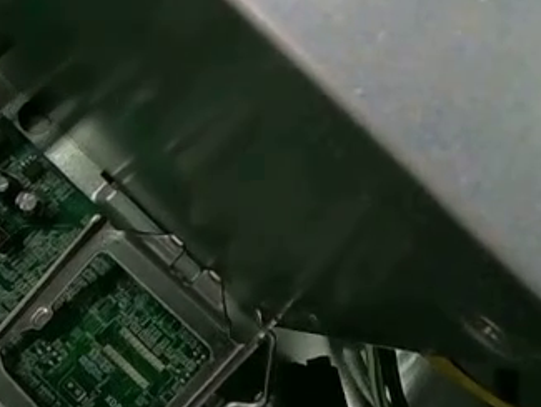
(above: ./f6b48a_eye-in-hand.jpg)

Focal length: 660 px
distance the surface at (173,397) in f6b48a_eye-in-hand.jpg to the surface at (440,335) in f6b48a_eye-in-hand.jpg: 118 mm
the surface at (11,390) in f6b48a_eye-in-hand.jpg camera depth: 166 mm
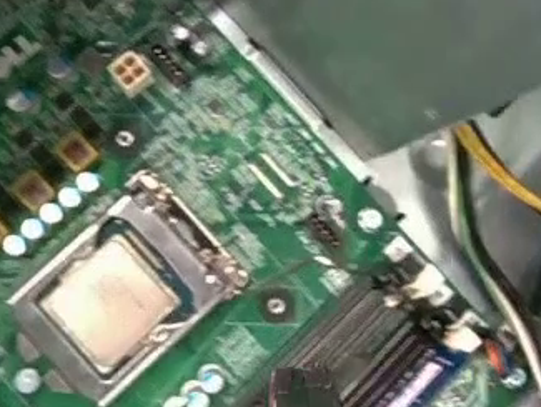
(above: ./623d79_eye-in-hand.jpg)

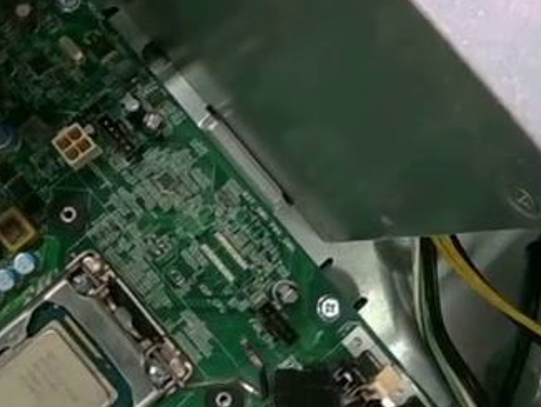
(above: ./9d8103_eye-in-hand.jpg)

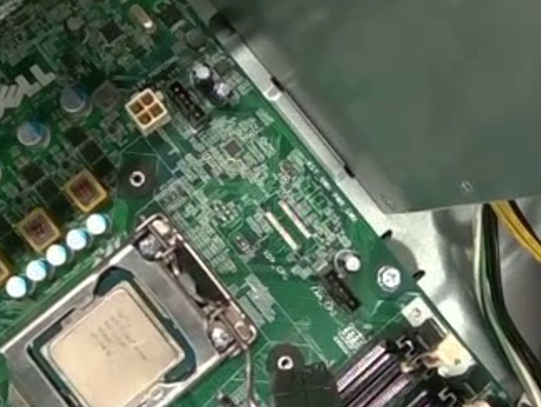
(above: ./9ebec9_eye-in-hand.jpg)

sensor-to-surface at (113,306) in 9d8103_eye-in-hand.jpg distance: 204 mm
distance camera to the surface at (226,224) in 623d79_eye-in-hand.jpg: 221 mm
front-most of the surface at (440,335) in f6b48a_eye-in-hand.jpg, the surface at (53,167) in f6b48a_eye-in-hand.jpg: the surface at (440,335) in f6b48a_eye-in-hand.jpg
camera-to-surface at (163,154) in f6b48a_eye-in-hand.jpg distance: 105 mm
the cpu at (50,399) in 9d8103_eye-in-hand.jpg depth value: 196 mm
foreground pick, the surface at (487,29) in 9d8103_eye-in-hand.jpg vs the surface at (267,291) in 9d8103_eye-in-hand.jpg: the surface at (487,29) in 9d8103_eye-in-hand.jpg
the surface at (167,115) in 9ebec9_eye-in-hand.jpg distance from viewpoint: 207 mm
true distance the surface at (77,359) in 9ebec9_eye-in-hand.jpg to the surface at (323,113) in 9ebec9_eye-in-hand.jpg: 106 mm
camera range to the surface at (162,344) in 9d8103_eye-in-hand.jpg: 205 mm
